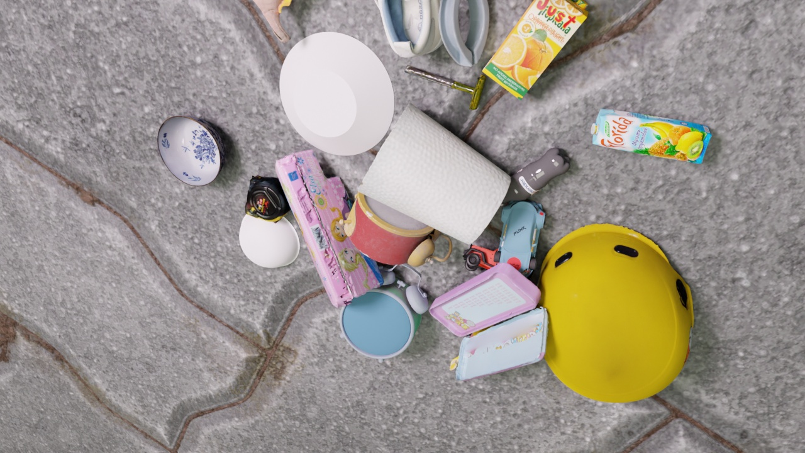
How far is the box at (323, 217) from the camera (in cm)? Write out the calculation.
Endpoints: (298, 151), (359, 296)
True size ~ 23.0 cm
Apparent size = sqrt((359 - 298)**2 + (296 - 151)**2) = 157 px
Focal length ~ 580 px
Distance = focal length * true size / apparent size = 580 * 23.0 / 157 = 85.0 cm
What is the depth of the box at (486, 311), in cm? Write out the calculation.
Endpoints: (447, 328), (540, 290)
True size ~ 14.3 cm
Apparent size = sqrt((540 - 447)**2 + (328 - 290)**2) = 100 px
Distance = focal length * true size / apparent size = 580 * 14.3 / 100 = 82.9 cm
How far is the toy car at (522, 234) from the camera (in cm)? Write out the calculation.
Endpoints: (535, 202), (520, 272)
True size ~ 9.6 cm
Apparent size = sqrt((535 - 520)**2 + (272 - 202)**2) = 72 px
Distance = focal length * true size / apparent size = 580 * 9.6 / 72 = 77.3 cm
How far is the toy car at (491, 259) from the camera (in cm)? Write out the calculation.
Endpoints: (463, 255), (534, 270)
True size ~ 10.3 cm
Apparent size = sqrt((534 - 463)**2 + (270 - 255)**2) = 73 px
Distance = focal length * true size / apparent size = 580 * 10.3 / 73 = 81.8 cm
